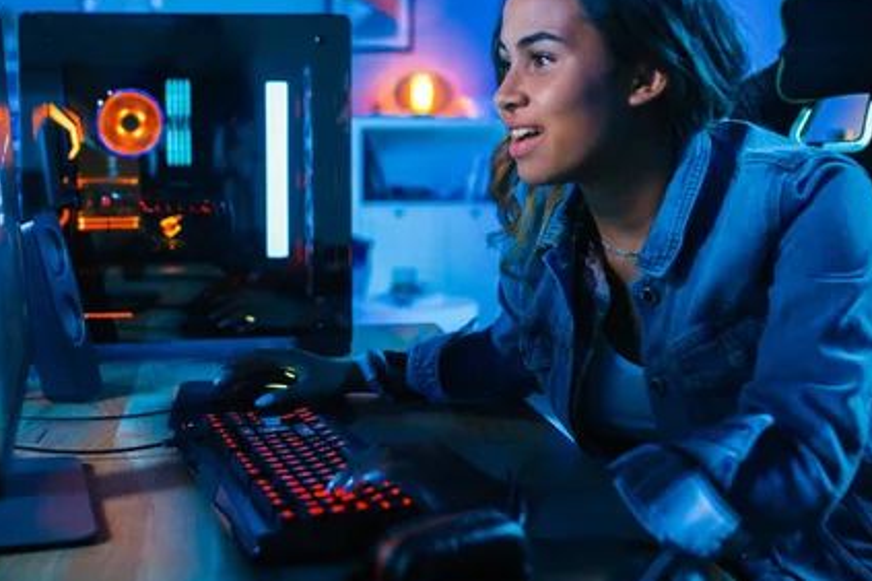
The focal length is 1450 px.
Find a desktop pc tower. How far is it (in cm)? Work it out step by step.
Position in the image: (196, 174)
Opposite edges: (64, 13), (341, 351)
Size in the image = sqrt((341 - 64)**2 + (351 - 13)**2) = 437 px
Real size ~ 61.8 cm
Distance = focal length * real size / size in the image = 1450 * 61.8 / 437 = 205.1 cm
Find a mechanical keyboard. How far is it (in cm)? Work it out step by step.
Position in the image: (281, 481)
Opposite edges: (172, 417), (380, 534)
Size in the image = sqrt((380 - 172)**2 + (534 - 417)**2) = 239 px
Real size ~ 22.3 cm
Distance = focal length * real size / size in the image = 1450 * 22.3 / 239 = 135.3 cm
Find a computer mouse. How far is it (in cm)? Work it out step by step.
Position in the image: (250, 382)
Opposite edges: (213, 394), (293, 371)
Size in the image = sqrt((293 - 213)**2 + (394 - 371)**2) = 83 px
Real size ~ 9.8 cm
Distance = focal length * real size / size in the image = 1450 * 9.8 / 83 = 171.2 cm
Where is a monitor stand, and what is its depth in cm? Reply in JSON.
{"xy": [19, 509], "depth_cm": 132.2}
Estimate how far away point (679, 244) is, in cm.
158.4
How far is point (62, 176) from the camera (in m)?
2.029
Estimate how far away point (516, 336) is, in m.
1.805
